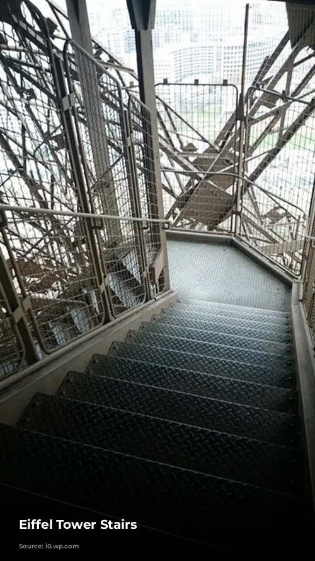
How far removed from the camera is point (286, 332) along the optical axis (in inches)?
113

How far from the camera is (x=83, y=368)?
2.10m

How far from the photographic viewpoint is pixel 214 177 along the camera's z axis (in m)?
5.52

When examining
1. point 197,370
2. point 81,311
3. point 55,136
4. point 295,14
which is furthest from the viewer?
point 295,14

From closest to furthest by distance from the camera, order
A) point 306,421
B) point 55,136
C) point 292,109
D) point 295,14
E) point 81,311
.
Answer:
point 306,421 < point 81,311 < point 55,136 < point 295,14 < point 292,109

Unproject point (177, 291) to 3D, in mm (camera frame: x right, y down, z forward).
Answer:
(238, 125, 4188)

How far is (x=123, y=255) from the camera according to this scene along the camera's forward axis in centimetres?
313

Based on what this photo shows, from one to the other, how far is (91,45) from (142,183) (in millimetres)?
1662

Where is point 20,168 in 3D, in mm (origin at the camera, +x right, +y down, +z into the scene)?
(-1291, -1057, 3389)

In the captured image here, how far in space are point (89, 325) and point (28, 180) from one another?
1.55 metres

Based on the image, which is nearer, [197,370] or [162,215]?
[197,370]

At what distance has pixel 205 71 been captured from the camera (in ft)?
14.7

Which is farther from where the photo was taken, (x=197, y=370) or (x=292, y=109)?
(x=292, y=109)

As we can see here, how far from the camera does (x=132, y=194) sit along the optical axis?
2.72 metres

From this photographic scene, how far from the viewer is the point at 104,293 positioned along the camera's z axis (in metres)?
2.37

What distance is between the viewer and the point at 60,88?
186 cm

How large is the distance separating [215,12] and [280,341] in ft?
12.8

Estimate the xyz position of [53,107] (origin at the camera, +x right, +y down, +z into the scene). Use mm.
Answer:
(-780, -1292, 2691)

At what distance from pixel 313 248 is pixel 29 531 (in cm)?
252

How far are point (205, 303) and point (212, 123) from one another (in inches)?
109

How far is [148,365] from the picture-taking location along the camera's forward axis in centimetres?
208

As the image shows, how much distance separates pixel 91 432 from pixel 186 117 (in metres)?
4.63

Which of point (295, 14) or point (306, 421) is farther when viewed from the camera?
point (295, 14)
